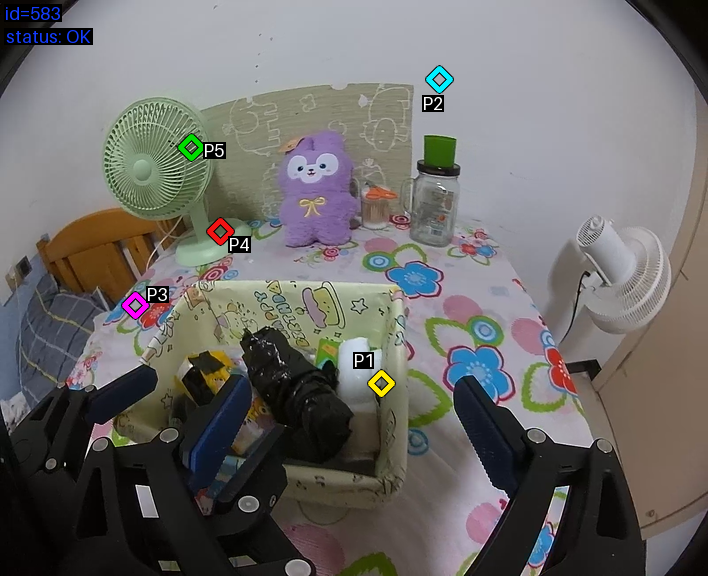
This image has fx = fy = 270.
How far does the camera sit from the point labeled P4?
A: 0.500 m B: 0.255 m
A
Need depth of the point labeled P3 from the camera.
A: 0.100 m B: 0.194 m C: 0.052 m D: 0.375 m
D
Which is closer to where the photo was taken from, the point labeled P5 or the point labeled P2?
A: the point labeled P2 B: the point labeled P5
B
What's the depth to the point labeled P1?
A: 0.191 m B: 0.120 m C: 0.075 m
A
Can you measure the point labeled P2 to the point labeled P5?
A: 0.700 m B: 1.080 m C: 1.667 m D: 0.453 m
D
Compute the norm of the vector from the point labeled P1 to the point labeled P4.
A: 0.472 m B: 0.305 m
A
